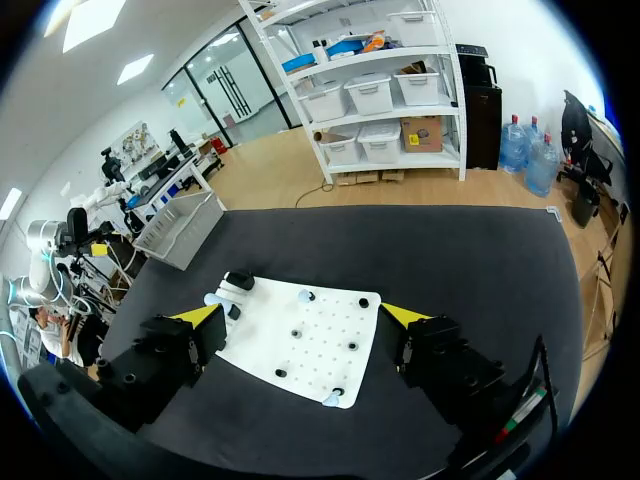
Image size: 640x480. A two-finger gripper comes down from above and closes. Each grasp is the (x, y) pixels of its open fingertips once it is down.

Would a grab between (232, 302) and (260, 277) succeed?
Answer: No

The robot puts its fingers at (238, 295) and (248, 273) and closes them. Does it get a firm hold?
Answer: Yes

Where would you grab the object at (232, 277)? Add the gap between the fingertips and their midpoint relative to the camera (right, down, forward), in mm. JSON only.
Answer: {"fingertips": [[228, 295], [256, 271]], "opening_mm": 68, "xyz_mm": [-118, 90, 362]}

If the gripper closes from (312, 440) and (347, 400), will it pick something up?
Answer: No

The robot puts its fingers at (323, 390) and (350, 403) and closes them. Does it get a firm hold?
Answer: Yes

